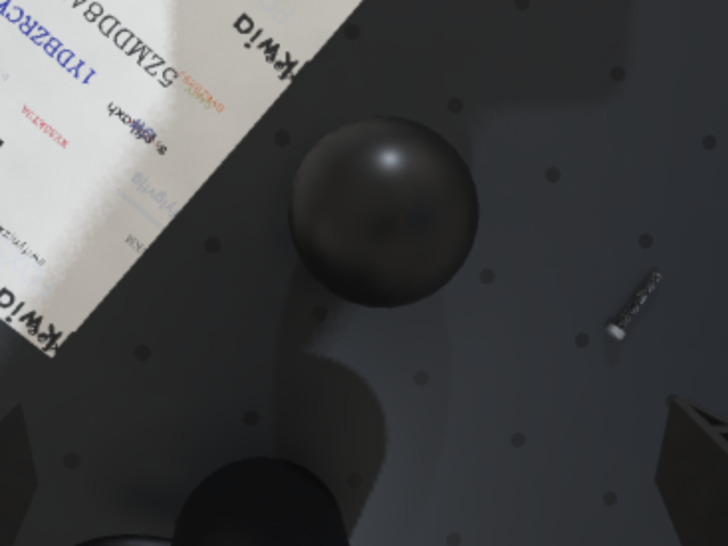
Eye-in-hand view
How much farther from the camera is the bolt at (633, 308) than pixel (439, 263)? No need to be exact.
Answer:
Approx. 7 cm
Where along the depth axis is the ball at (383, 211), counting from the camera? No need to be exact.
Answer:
Approx. 23 cm
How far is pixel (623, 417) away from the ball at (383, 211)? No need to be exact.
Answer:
Approx. 16 cm
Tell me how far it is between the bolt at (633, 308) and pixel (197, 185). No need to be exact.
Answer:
Approx. 18 cm
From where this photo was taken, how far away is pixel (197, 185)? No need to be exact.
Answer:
Approx. 29 cm
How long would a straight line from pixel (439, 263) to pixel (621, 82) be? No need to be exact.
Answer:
Approx. 13 cm
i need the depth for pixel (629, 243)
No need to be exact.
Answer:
Approx. 32 cm
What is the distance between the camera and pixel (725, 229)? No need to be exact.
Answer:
Approx. 32 cm
